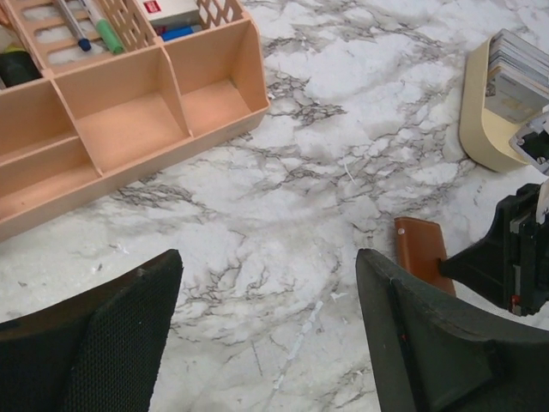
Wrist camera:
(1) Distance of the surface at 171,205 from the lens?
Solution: The depth is 34.4 centimeters.
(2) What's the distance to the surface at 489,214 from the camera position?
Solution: Around 46.1 centimeters.
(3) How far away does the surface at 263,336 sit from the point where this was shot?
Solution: Roughly 33.8 centimeters.
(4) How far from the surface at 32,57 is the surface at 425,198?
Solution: That's roughly 41.5 centimeters.
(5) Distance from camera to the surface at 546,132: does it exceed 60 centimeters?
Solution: No
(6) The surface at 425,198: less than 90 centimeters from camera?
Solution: Yes
